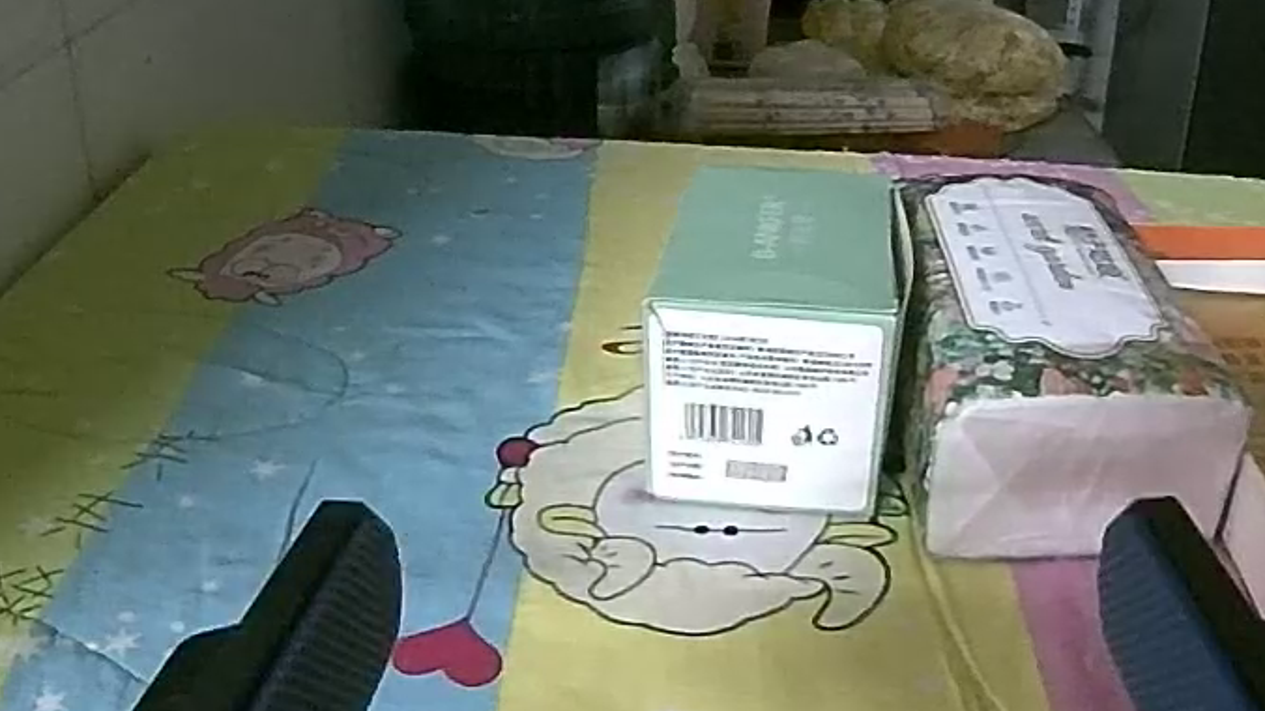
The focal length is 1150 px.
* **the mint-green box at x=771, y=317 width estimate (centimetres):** 6.5
